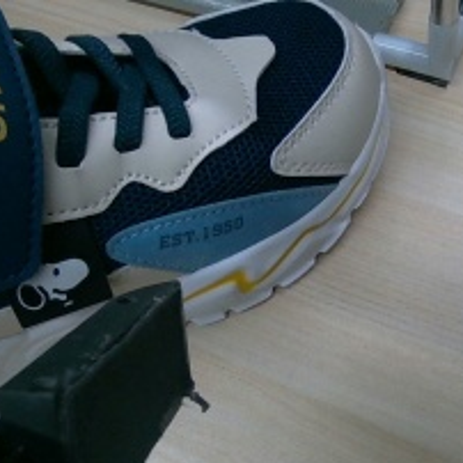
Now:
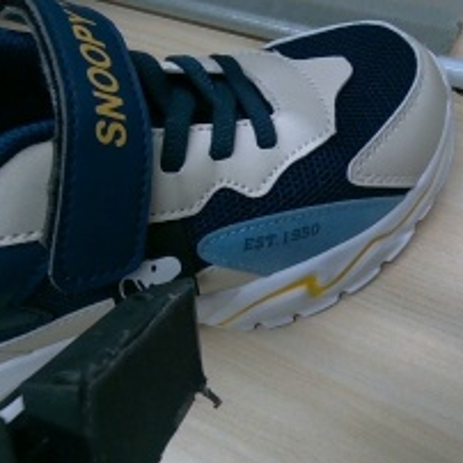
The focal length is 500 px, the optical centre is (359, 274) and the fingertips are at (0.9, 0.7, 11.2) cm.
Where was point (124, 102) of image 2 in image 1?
[3, 90]
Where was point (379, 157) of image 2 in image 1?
[305, 144]
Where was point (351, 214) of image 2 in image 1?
[279, 205]
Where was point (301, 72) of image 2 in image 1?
[220, 53]
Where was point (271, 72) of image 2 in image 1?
[187, 53]
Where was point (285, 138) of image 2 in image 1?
[201, 127]
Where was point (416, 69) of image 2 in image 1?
[343, 50]
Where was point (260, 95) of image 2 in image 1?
[174, 79]
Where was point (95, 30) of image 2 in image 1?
out of view
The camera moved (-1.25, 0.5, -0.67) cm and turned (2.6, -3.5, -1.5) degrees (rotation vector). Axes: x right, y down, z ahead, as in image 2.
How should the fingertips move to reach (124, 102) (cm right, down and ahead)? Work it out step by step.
Same point in image 1: (3, 90)
Lens distortion: small
Without the rotation = (3, 90) rotated by (-2.6, 3.5, 1.5) degrees = (56, 114)
Parallax in x = 56 - 124 = -68 px
Pixels from centre = 56 - 359 = -303 px
Depth = (focal length * move right - pixels from centre * move ahead) / parallax = (500 * (-1.25) - (-303) * (-0.67)) / (-68) = (-625 - 203.01) / (-68) = -828.01 / (-68) = 12.2 cm
Right of the camera = (x - centre x) * depth / focal length = (124 - 359) * 12.2 / 500 = -5.7 cm
Down from the camera = (y - centre y) * depth / focal length = (102 - 274) * 12.2 / 500 = -4.2 cm
From the fingertips = (right, down, depth) - fingertips = (-5.7, -4.2, 12.2) - (0.9, 0.7, 11.2) = (-6.6, -4.9, 1.0) cm
Would closing now pinch that exact spot? no
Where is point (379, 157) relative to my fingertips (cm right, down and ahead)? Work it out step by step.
Same point in image 1: (305, 144)
Lens distortion: small
Without the rotation = (305, 144) rotated by (-2.6, 3.5, 1.5) degrees = (339, 168)
Parallax in x = 339 - 379 = -40 px
Pixels from centre = 339 - 359 = -20 px
Depth = (focal length * move right - pixels from centre * move ahead) / parallax = (500 * (-1.25) - (-20) * (-0.67)) / (-40) = (-625 - 13.4) / (-40) = -638.4 / (-40) = 16.0 cm
Right of the camera = (x - centre x) * depth / focal length = (379 - 359) * 16.0 / 500 = 0.6 cm
Down from the camera = (y - centre y) * depth / focal length = (157 - 274) * 16.0 / 500 = -3.7 cm
From the fingertips = (right, down, depth) - fingertips = (0.6, -3.7, 16.0) - (0.9, 0.7, 11.2) = (-0.3, -4.4, 4.8) cm
Would closing now pinch that exact spot? no
